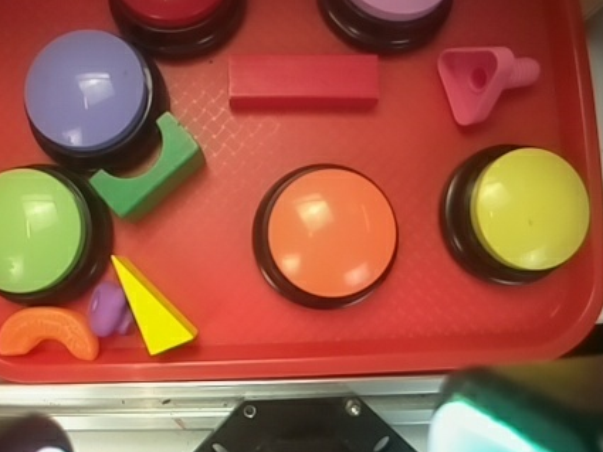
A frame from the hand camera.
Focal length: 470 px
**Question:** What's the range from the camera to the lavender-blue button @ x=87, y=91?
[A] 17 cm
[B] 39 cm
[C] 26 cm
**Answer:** C

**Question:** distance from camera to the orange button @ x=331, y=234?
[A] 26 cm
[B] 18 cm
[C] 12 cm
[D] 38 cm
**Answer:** A

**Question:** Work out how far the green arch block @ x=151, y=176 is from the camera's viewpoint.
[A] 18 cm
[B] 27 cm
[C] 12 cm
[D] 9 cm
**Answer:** B

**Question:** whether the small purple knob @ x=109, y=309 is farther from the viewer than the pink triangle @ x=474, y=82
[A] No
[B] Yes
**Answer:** A

